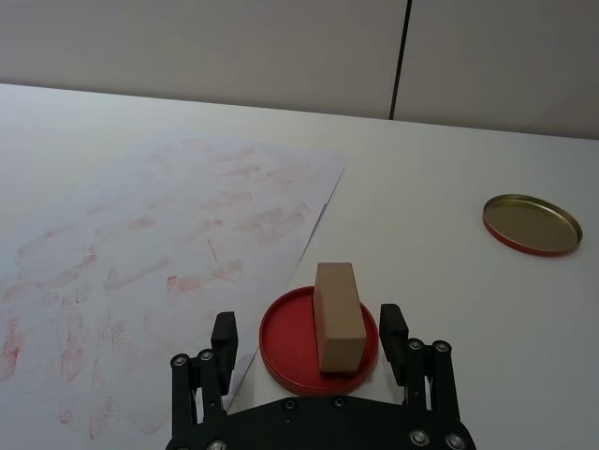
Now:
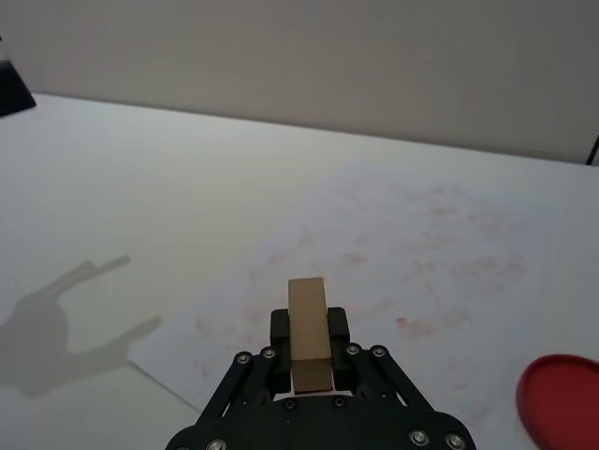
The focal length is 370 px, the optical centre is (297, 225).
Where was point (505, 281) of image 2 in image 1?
[285, 230]
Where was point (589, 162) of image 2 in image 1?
[391, 117]
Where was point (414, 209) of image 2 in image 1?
[217, 169]
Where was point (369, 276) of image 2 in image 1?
[152, 238]
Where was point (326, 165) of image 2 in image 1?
[139, 131]
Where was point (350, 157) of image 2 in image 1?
[168, 121]
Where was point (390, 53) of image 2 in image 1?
[197, 10]
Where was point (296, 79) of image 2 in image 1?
[108, 39]
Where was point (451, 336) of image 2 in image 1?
[218, 287]
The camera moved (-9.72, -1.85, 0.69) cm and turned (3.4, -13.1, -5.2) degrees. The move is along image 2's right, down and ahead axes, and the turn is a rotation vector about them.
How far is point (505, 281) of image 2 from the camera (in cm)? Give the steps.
In image 1: (285, 230)
Lens distortion: small
With the camera's turn undone = (285, 230) rotated by (-3.4, 13.1, 5.2) degrees = (369, 255)
Shift in x = 369 - 505 = -136 px
Pixels from centre = 369 - 297 = 72 px
Depth = (focal length * move right - pixels from centre * move ahead) / shift = (370 * (-9.72) - 72 * 0.69) / (-136) = (-3596.4 - 49.68) / (-136) = -3646.08 / (-136) = 26.8 cm
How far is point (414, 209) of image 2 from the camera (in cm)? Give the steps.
In image 1: (217, 169)
Lens distortion: small
With the camera's turn undone = (217, 169) rotated by (-3.4, 13.1, 5.2) degrees = (307, 189)
Shift in x = 307 - 414 = -107 px
Pixels from centre = 307 - 297 = 10 px
Depth = (focal length * move right - pixels from centre * move ahead) / shift = (370 * (-9.72) - 10 * 0.69) / (-107) = (-3596.4 - 6.9) / (-107) = -3603.3 / (-107) = 33.7 cm
